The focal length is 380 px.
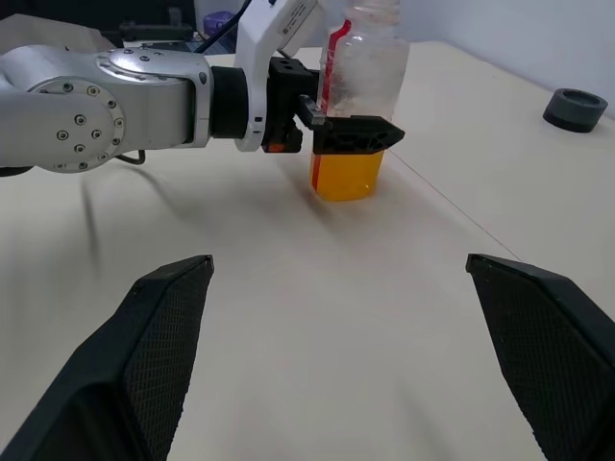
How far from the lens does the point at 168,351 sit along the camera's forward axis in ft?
0.235

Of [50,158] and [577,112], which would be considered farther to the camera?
[577,112]

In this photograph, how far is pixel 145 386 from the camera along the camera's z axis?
6.3 cm

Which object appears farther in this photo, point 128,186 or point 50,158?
point 128,186

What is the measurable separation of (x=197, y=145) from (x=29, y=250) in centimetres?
14.5

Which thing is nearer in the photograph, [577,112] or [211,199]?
[211,199]

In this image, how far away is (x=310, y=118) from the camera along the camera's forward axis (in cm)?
25.5

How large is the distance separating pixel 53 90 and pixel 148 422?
208 millimetres

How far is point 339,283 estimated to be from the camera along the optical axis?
273 mm

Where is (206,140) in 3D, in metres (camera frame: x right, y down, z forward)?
(-0.067, -0.064, 0.259)

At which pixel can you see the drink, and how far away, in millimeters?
(346,174), 326 millimeters

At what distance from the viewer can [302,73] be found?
0.263 m

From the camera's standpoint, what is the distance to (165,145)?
0.258 meters

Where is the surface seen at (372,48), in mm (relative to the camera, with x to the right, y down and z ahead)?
(46, -125, 253)

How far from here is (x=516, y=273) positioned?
83 millimetres

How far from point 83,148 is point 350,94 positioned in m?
0.176

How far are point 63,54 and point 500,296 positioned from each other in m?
0.256

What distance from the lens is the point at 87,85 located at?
209 millimetres
